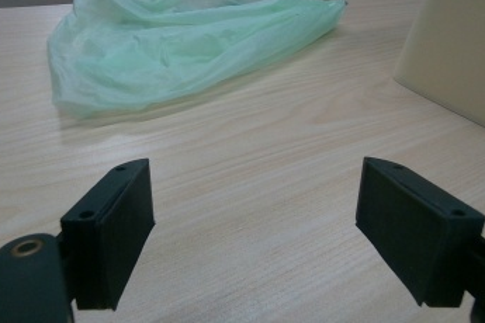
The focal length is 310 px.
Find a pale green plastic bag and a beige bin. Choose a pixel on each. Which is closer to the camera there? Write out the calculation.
Pale green plastic bag: at (149, 42), depth ≈ 28.3 cm
Beige bin: at (464, 58), depth ≈ 24.7 cm
Compare the depths: 24.7 < 28.3
Closer to the camera: beige bin
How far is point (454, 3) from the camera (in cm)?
23.8
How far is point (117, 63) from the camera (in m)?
0.262
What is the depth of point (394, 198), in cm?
8.1
